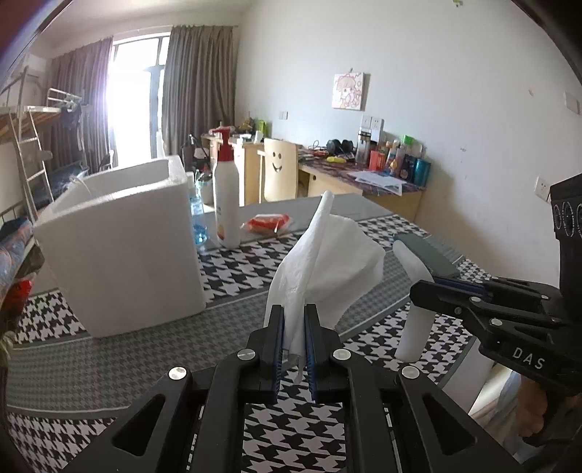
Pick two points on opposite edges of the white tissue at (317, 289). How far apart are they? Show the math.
Real size: about 5.1 cm
Edges: (282, 261), (344, 312)
Apparent size = sqrt((344 - 282)^2 + (312 - 261)^2) = 80 px
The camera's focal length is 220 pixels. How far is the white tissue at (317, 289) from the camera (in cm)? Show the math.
Distance from the camera = focal length * real size / apparent size = 220 * 5.1 / 80 = 14.0 cm
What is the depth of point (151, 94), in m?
2.210
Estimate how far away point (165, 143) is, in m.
2.663
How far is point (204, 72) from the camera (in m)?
2.352
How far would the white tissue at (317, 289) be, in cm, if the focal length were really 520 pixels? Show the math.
Distance from the camera = focal length * real size / apparent size = 520 * 5.1 / 80 = 33.1 cm
